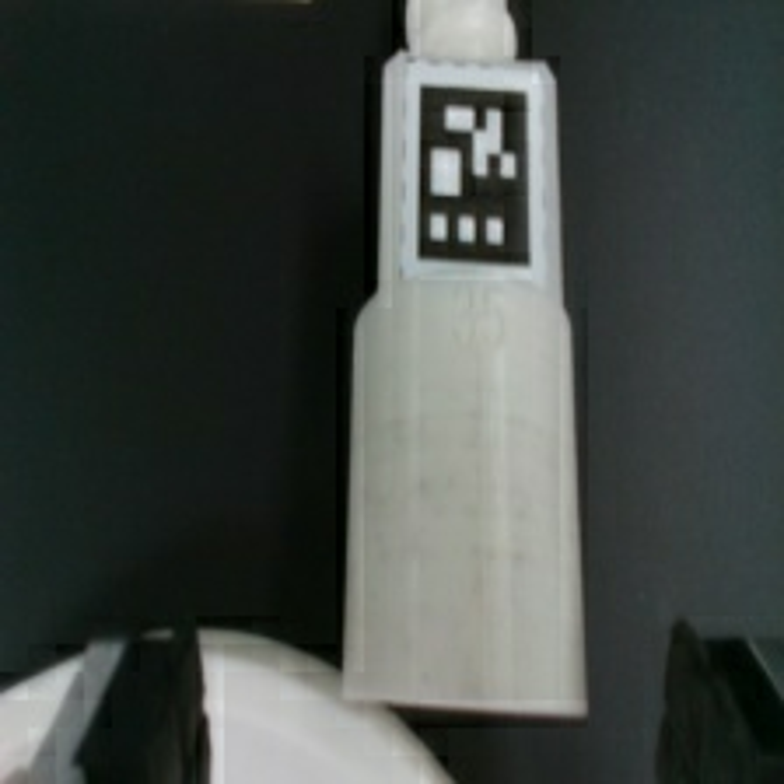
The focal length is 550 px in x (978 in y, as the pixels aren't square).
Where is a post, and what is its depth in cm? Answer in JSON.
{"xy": [467, 491], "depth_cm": 8.3}
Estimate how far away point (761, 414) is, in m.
0.131
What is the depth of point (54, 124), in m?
0.130
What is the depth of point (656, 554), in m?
0.127
